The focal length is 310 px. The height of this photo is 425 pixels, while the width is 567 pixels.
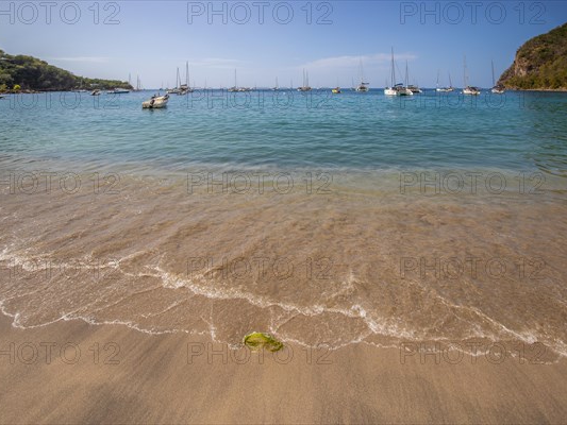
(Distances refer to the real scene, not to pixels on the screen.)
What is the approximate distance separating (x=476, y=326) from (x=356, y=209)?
4476mm

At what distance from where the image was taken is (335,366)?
3420 millimetres

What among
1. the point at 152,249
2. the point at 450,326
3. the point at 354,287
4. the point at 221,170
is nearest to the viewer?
the point at 450,326

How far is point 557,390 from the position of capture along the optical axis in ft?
9.98

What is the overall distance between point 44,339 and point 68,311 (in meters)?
0.53

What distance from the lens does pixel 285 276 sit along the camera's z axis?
204 inches

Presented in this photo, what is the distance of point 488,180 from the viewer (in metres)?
10.8

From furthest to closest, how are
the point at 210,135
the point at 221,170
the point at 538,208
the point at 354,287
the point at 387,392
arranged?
the point at 210,135 > the point at 221,170 > the point at 538,208 > the point at 354,287 > the point at 387,392

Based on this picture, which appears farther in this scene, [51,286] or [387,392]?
[51,286]

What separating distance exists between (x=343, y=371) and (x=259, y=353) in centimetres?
98

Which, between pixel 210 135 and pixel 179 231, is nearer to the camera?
pixel 179 231

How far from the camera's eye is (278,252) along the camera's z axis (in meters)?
5.97

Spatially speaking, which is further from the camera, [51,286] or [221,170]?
[221,170]

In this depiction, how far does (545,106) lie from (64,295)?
6474 cm

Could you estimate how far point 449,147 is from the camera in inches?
679

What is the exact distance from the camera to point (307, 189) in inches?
391

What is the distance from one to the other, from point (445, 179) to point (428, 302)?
8005 millimetres

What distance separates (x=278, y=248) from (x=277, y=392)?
10.5 feet

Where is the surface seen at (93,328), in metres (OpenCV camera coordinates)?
(-2.47, 1.51, 4.05)

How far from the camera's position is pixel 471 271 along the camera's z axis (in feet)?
17.0

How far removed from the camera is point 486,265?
5398 millimetres

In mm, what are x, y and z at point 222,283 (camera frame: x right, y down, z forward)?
(-981, 1146, 5013)

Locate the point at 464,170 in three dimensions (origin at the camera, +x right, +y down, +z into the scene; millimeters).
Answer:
(7334, -1707, 12262)
